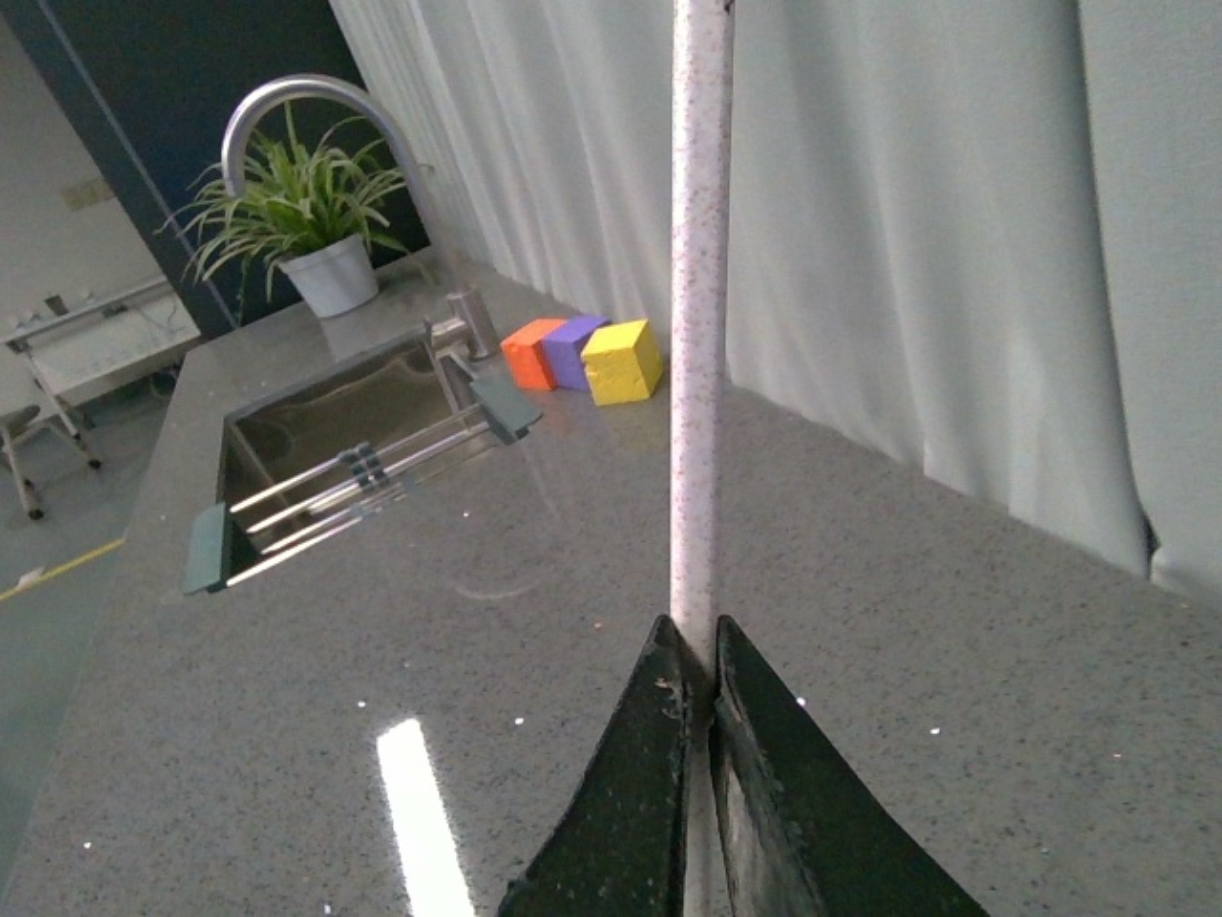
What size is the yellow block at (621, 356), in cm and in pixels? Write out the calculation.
Real size ≈ 8.1 cm
Endpoints: (613, 324), (632, 400)
Apparent size = √((632 - 613)² + (400 - 324)²) = 78 px
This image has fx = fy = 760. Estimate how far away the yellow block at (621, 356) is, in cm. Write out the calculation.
Depth = focal length × real size / apparent size = 760 × 8.1 / 78 = 78.9 cm
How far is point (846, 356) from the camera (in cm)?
54.5
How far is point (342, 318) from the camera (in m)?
1.434
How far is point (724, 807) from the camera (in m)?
0.083
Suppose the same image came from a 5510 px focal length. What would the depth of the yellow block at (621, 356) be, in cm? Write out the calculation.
Depth = focal length × real size / apparent size = 5510 × 8.1 / 78 = 572.2 cm
